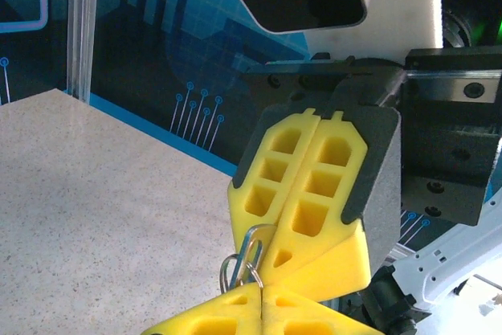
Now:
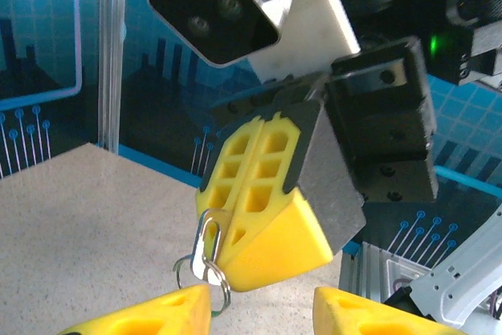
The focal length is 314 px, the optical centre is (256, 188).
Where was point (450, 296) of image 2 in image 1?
[434, 279]
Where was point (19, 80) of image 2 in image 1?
out of view
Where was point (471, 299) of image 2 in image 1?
[452, 282]
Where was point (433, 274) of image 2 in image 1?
[418, 256]
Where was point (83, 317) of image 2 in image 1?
[50, 282]
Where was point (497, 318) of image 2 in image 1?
[457, 294]
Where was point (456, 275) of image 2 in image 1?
[442, 259]
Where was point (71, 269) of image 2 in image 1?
[36, 229]
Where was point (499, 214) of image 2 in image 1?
[492, 203]
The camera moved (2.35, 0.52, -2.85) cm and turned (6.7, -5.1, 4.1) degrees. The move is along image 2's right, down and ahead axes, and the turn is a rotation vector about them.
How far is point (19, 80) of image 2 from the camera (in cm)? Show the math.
Match in image 1: out of view, so can't triangulate
Depth ≈ 58.7 cm
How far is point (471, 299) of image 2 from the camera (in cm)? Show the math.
Match in image 1: (452, 282)
Lens distortion: small
Corrected for the turn = (452, 282) rotated by (-6.7, 5.1, -4.1) degrees = (511, 314)
Shift in x = 511 − 471 = 40 px
Pixels from centre = 511 − 256 = 255 px
Depth = (focal length × move right − pixels from centre × move ahead) / shift = (314 × 2.35 − 255 × (-2.85)) / 40 = (737.9 − (-726.75)) / 40 = 1464.65 / 40 = 36.6 cm
